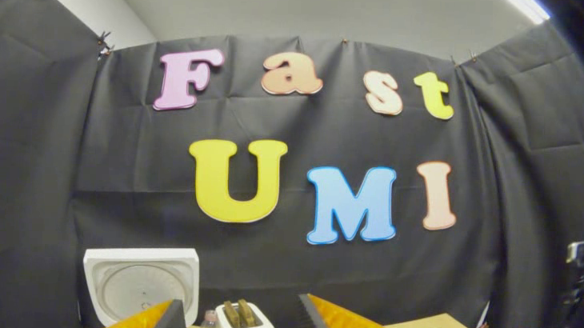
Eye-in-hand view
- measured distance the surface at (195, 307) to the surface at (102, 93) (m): 1.14
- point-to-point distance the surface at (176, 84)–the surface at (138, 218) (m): 0.68
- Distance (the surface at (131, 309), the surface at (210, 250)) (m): 0.43
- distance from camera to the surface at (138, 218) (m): 0.83
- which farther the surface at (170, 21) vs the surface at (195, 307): surface at (170, 21)
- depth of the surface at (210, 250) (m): 0.85
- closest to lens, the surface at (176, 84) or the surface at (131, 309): surface at (131, 309)
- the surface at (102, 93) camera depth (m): 0.94
